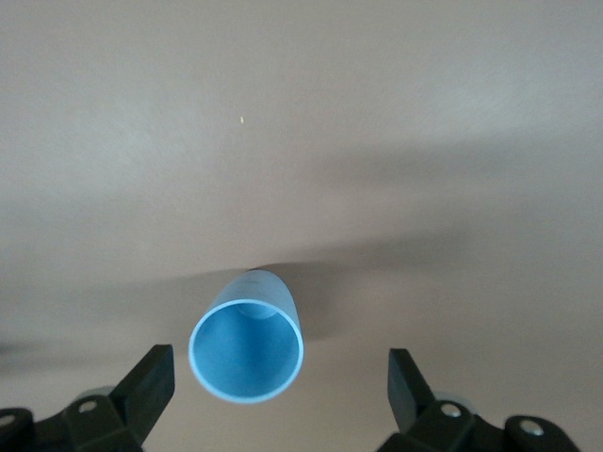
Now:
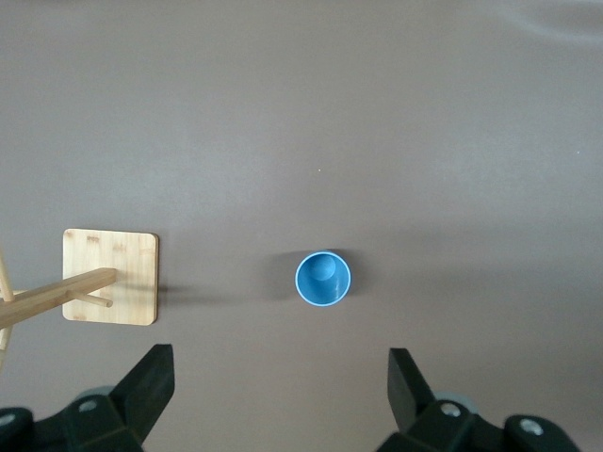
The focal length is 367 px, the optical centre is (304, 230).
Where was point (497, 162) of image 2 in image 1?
[578, 88]
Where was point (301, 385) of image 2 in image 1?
out of view
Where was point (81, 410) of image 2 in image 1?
on the gripper
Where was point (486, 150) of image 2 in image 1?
[560, 64]
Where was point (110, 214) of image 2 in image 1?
out of view
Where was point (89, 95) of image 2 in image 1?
out of view
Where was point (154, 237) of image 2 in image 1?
out of view
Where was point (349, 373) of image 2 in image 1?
out of view
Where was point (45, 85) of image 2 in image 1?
out of view
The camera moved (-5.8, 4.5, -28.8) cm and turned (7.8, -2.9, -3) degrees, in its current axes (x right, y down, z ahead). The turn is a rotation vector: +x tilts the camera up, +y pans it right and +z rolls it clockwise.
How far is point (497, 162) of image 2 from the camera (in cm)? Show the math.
Match in image 1: (578, 88)
Lens distortion: small
Corrected for the turn = (578, 88) rotated by (-7.8, 2.9, 3) degrees = (602, 153)
Shift in x = 602 - 497 = 105 px
Pixels from centre = 602 - 304 = 298 px
Depth = (focal length * move right - pixels from centre * move ahead) / shift = (367 * (-5.8) - 298 * (-28.8)) / 105 = (-2128.6 - (-8582.4)) / 105 = 6453.8 / 105 = 61.5 cm
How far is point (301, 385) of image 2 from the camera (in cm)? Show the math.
Match in image 1: out of view, so can't triangulate
Depth by eye ≈ 64.3 cm
